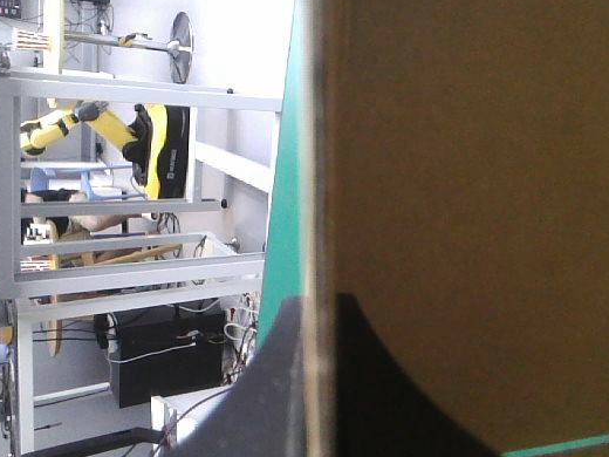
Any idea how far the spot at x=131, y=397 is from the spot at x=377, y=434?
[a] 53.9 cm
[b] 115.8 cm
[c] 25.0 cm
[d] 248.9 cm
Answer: [d]
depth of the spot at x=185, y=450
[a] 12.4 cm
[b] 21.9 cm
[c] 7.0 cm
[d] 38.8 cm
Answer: [c]
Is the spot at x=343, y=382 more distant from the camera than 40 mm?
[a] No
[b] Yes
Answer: [b]
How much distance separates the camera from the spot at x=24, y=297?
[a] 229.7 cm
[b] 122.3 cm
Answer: [b]
